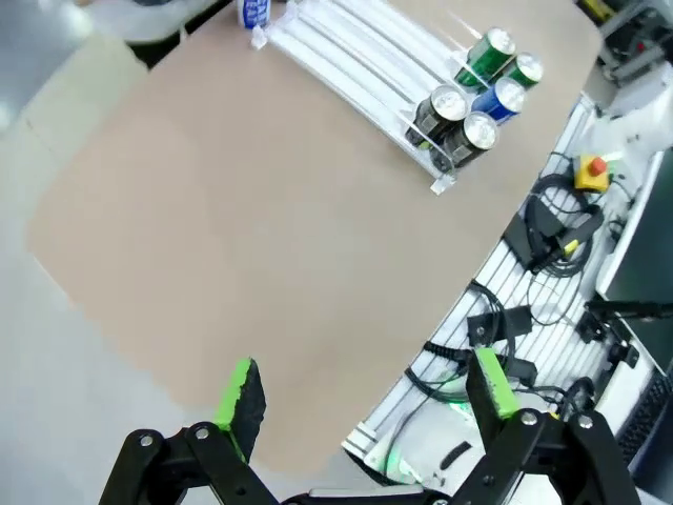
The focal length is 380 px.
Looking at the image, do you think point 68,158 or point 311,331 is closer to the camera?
point 311,331

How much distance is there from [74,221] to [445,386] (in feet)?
2.300

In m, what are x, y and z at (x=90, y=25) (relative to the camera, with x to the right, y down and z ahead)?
(-1.182, -1.116, 1.320)

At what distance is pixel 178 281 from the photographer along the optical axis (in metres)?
0.494

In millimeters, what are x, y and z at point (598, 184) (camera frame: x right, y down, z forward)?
(591, -162, 703)

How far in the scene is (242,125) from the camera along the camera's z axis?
518 mm

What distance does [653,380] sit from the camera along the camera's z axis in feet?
2.284

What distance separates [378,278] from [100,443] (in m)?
1.452

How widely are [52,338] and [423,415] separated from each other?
4.692 ft

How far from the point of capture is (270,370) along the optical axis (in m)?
0.508

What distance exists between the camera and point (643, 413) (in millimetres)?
677

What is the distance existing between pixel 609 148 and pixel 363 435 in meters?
0.848

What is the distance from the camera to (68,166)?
47.3 cm

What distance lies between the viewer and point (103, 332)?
0.474 m

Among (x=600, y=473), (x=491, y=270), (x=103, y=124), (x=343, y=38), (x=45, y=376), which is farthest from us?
(x=45, y=376)

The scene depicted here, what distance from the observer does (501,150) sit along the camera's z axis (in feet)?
1.914

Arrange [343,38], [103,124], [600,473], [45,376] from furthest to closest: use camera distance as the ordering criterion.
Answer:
[45,376]
[343,38]
[103,124]
[600,473]

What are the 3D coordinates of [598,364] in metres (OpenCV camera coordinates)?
(0.650, 0.266, 0.759)

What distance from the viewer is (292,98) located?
53.2 cm

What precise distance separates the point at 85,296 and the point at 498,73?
2.294 ft

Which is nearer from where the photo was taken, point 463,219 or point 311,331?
point 311,331

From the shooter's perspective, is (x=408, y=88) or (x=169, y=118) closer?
(x=169, y=118)

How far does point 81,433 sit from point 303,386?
4.461 ft
